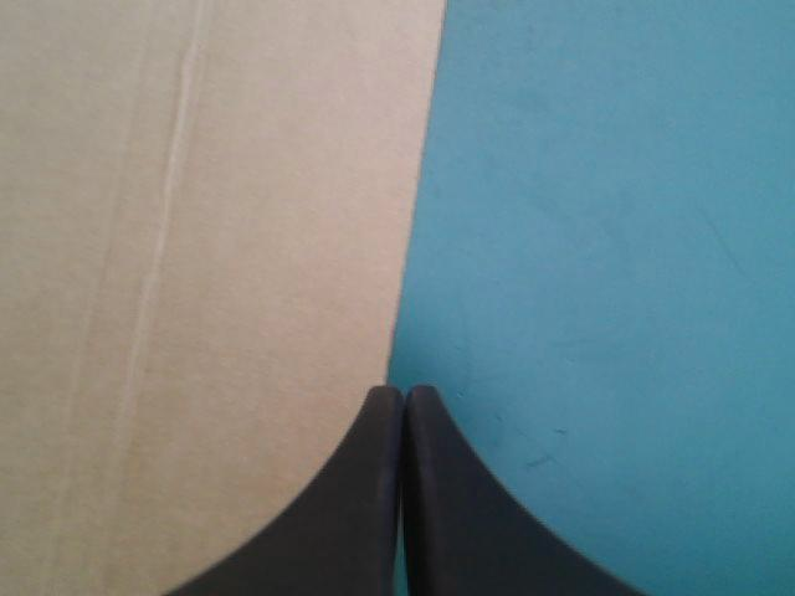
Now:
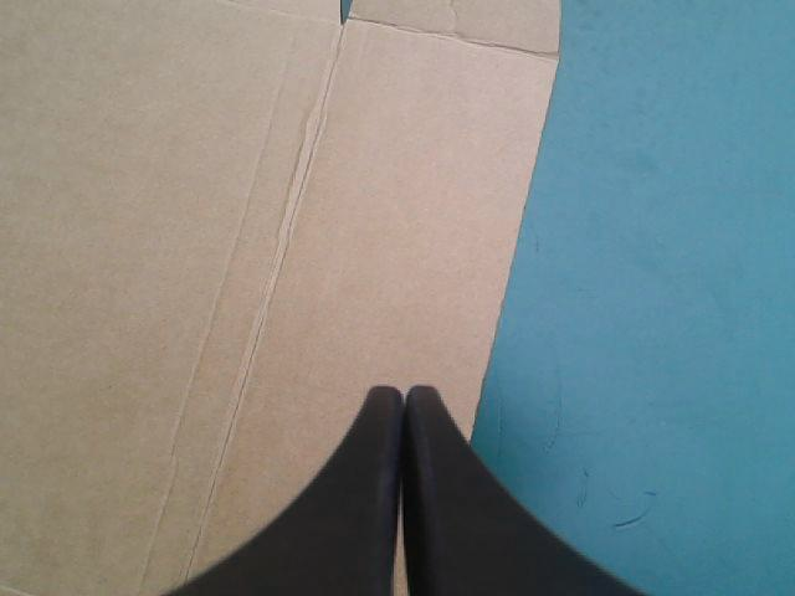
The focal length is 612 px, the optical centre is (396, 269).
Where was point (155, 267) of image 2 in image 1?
[26, 236]
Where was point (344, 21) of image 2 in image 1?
out of view
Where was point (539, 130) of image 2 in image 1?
[434, 70]
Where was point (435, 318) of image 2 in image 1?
[338, 272]
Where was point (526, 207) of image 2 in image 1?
[424, 152]
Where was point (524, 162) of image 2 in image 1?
[421, 103]
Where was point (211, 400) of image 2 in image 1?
[106, 374]
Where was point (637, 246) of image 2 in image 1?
[535, 186]
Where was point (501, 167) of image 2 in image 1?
[397, 109]
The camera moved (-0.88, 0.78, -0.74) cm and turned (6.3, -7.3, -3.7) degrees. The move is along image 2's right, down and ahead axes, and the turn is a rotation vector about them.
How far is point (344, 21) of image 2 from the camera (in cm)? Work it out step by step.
Same point in image 1: out of view, so can't triangulate
Depth by eye: about 29.0 cm
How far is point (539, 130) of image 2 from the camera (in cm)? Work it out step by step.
Same point in image 1: (434, 70)
Lens distortion: small
With the camera's turn undone = (434, 70) rotated by (-6.3, 7.3, 3.7) degrees = (522, 145)
Shift in x = 522 - 539 = -17 px
Pixels from centre = 522 - 396 = 126 px
Depth = (focal length * move right - pixels from centre * move ahead) / shift = (612 * (-0.88) - 126 * (-0.74)) / (-17) = (-538.56 - (-93.24)) / (-17) = -445.32 / (-17) = 26.2 cm
